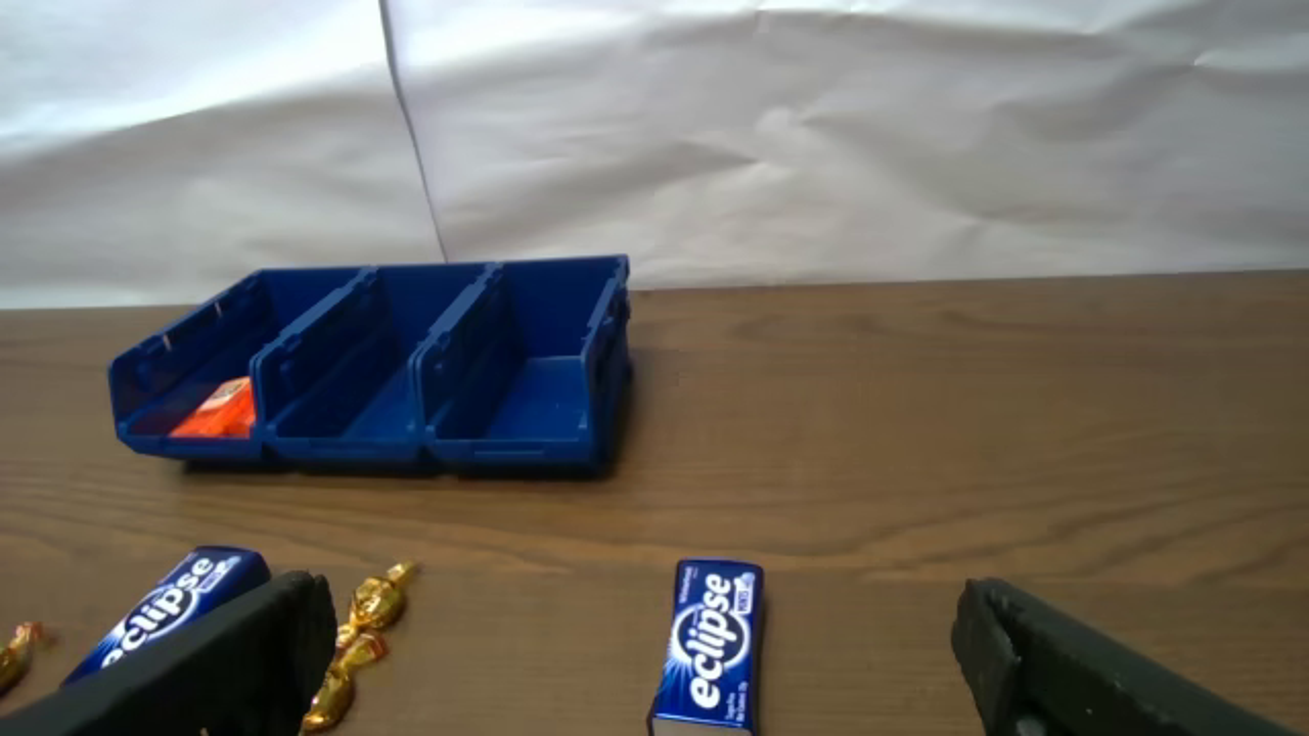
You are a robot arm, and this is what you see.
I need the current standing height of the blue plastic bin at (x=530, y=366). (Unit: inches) 3.3 inches
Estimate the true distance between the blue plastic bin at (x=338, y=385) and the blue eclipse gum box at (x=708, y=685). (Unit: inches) 12.8 inches
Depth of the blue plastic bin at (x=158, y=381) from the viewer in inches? 16.7 inches
